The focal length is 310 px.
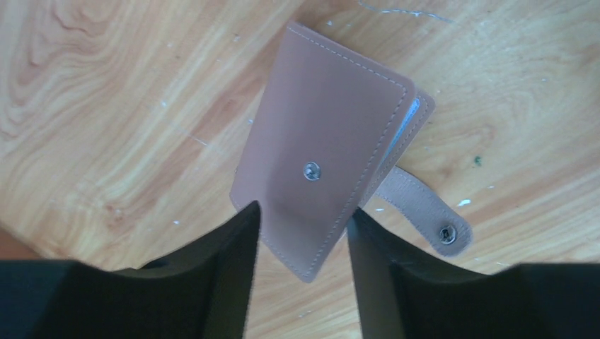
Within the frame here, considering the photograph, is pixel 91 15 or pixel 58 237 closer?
pixel 91 15

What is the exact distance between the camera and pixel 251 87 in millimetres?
170

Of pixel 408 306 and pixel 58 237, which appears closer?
pixel 408 306

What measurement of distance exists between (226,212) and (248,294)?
3.84 inches

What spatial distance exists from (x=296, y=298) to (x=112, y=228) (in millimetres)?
159

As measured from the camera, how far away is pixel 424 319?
5.6 centimetres

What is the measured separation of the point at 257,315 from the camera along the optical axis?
250mm

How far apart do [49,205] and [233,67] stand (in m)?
0.213

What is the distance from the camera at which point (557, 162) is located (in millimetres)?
150

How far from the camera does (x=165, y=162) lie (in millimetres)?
206

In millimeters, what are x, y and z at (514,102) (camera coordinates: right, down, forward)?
(99, -33, 143)

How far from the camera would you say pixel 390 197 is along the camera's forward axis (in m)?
0.172

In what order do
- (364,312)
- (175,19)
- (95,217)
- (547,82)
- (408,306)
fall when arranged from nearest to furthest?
(408,306) → (364,312) → (547,82) → (175,19) → (95,217)

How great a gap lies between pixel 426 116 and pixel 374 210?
64 mm

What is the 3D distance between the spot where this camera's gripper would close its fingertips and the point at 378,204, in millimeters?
55

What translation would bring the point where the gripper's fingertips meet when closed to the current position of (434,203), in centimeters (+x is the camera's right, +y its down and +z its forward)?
(6.9, -0.2, 1.2)

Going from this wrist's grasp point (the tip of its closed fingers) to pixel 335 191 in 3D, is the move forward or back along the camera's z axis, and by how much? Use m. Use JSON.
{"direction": "back", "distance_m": 0.022}

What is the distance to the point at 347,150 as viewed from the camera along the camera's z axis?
0.400 ft

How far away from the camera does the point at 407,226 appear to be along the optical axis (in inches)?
7.25

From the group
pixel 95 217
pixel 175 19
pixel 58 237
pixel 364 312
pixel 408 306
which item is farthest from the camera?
pixel 58 237

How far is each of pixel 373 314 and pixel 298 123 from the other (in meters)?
0.081

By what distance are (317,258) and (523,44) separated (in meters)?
0.132

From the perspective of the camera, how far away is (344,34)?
0.486ft

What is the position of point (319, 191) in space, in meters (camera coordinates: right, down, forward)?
(0.006, 0.008, 0.133)

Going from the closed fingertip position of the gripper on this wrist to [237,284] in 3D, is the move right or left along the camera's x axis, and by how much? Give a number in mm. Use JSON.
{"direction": "left", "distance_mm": 22}

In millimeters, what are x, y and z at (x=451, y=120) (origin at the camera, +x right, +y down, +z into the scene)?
(73, -26, 153)
